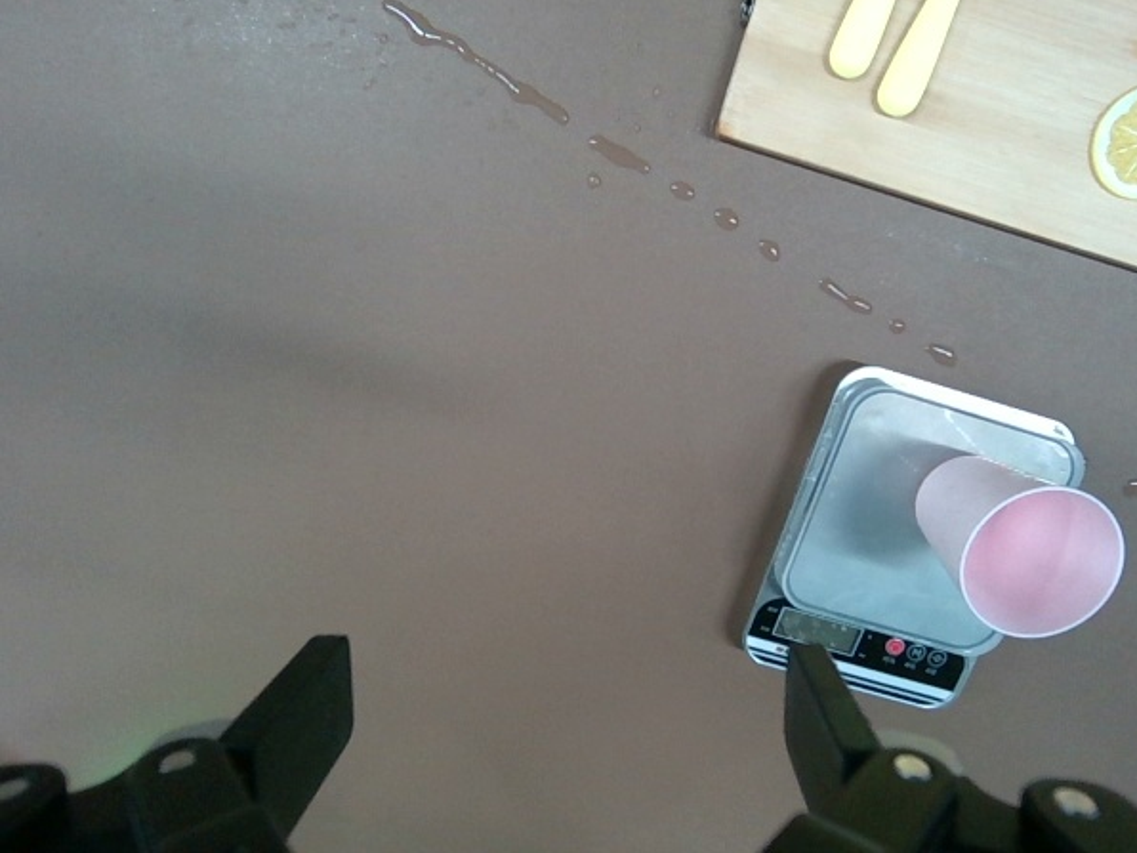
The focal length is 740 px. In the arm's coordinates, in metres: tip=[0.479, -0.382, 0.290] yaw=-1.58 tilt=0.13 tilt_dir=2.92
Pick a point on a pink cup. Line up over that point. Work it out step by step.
Pink cup: at (1033, 548)
Going straight down, the gripper lands at: (612, 398)
Offset right in the image ≈ 0.219 m
Offset up in the image ≈ -0.064 m
Image right, in the arm's axes = (cos(yaw), sin(yaw)) = (cos(-1.58), sin(-1.58)) = (-0.009, -1.000)
Image up, in the arm's axes = (-sin(yaw), cos(yaw)) = (1.000, -0.009)
Move = offset right · image right + offset up · image up = 0.219 · (-0.009, -1.000) + (-0.064) · (1.000, -0.009) = (-0.066, -0.218) m
Target = tip + move = (0.479, -0.382) + (-0.066, -0.218) = (0.413, -0.600) m
Length of the move = √((-0.066)² + (-0.218)²) = 0.228 m
Already lined up (within 0.02 m)? 0.228 ≥ 0.02, so no
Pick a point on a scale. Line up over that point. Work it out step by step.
Scale: at (859, 586)
Going straight down, the gripper lands at: (612, 398)
Offset right in the image ≈ 0.147 m
Offset up in the image ≈ -0.111 m
Image right, in the arm's axes = (cos(yaw), sin(yaw)) = (cos(-1.58), sin(-1.58)) = (-0.009, -1.000)
Image up, in the arm's axes = (-sin(yaw), cos(yaw)) = (1.000, -0.009)
Move = offset right · image right + offset up · image up = 0.147 · (-0.009, -1.000) + (-0.111) · (1.000, -0.009) = (-0.112, -0.146) m
Target = tip + move = (0.479, -0.382) + (-0.112, -0.146) = (0.367, -0.528) m
Length of the move = √((-0.112)² + (-0.146)²) = 0.184 m
Already lined up (within 0.02 m)? 0.184 ≥ 0.02, so no
